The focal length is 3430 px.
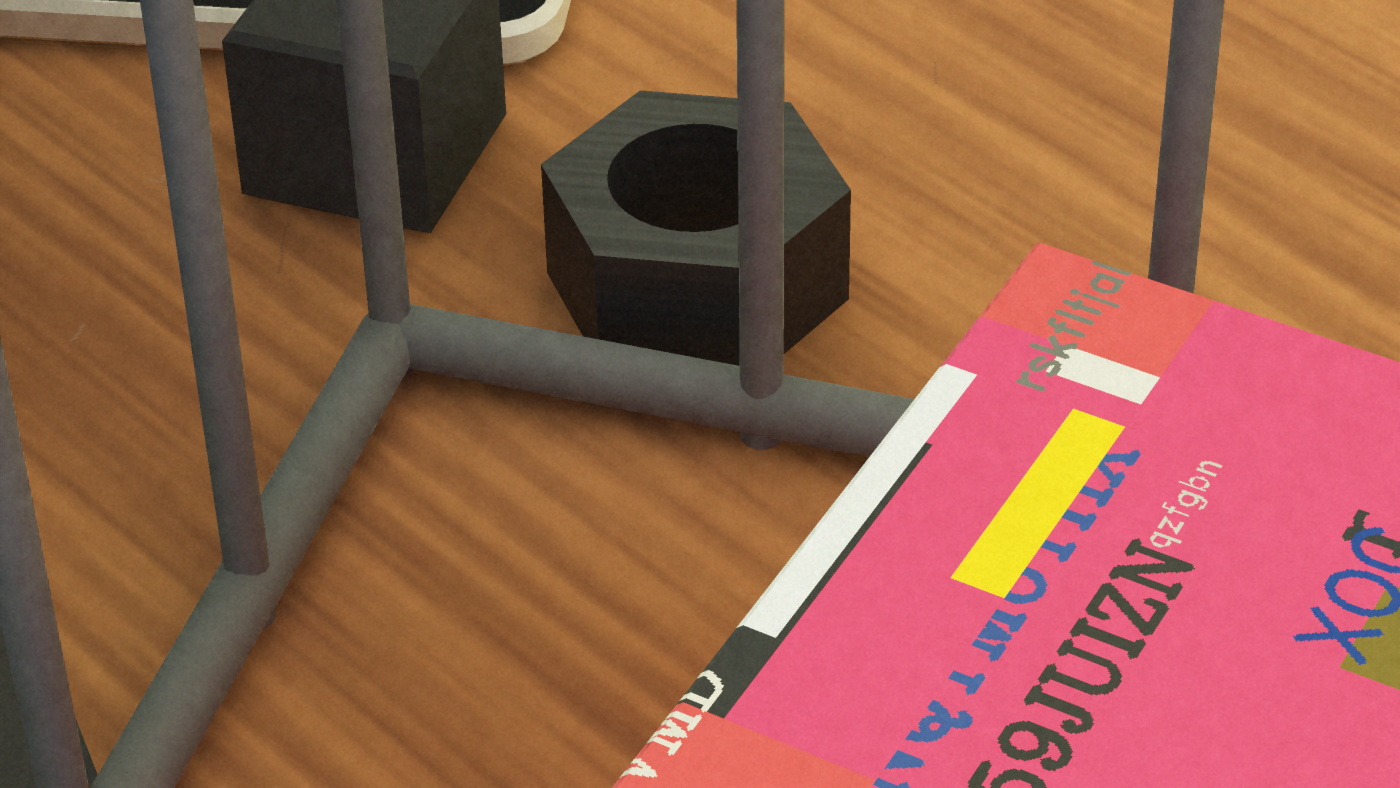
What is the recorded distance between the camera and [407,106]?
49.3cm

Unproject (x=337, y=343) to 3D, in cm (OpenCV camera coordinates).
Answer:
(-5.2, -0.7, 49.1)

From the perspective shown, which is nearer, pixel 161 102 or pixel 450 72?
pixel 161 102

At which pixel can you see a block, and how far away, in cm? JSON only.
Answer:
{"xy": [312, 110], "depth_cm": 50.0}

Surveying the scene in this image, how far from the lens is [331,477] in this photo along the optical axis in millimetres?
457

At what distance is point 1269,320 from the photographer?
0.38 metres

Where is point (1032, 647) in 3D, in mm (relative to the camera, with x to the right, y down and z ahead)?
(33, 25, 342)

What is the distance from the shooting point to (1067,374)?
372 mm

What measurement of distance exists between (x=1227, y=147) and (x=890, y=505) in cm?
18.3

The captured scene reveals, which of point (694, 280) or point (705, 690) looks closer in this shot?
point (705, 690)

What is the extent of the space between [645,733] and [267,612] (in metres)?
0.05

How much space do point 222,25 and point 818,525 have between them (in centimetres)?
21.5

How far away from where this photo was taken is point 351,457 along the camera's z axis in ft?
1.52

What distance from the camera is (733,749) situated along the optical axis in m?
0.33

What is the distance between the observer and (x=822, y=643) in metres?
0.34

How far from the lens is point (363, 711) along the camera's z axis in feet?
1.43

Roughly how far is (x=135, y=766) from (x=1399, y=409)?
6.20 inches
